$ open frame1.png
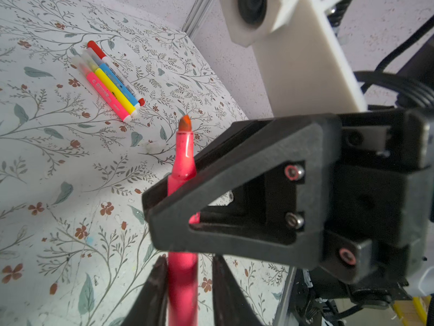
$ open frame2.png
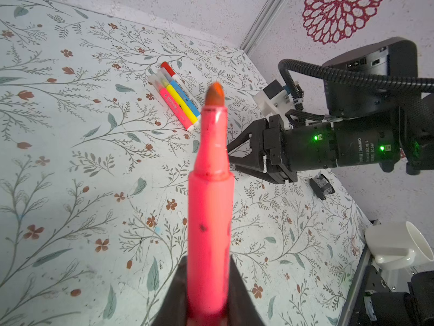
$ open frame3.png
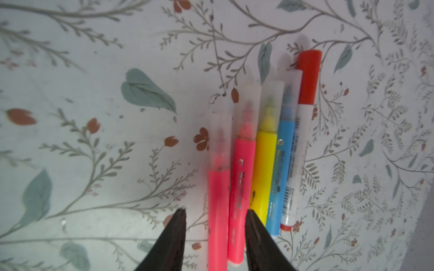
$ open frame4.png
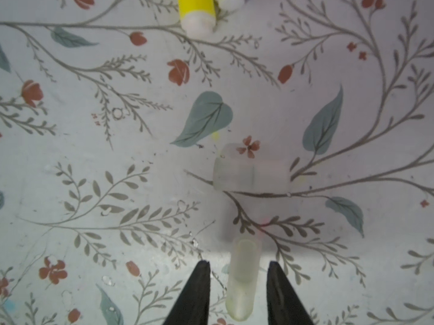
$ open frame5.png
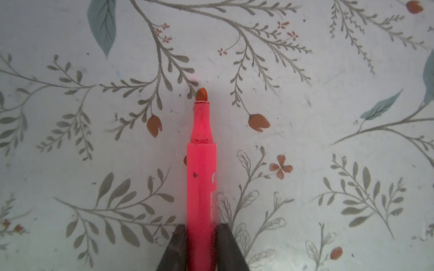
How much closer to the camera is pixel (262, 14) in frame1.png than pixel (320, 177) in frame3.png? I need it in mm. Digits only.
77
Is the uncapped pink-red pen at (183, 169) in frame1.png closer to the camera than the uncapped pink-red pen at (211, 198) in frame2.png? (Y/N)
N
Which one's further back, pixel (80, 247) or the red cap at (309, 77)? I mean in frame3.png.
red cap at (309, 77)
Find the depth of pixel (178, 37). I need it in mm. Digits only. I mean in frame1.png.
605
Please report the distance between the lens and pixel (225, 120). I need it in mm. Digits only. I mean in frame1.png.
532
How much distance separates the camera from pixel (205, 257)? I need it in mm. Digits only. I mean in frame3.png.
124
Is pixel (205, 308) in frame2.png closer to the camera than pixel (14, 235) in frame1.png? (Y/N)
Y
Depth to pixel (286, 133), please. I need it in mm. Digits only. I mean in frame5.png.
104
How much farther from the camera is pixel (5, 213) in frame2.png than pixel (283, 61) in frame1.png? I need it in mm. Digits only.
64
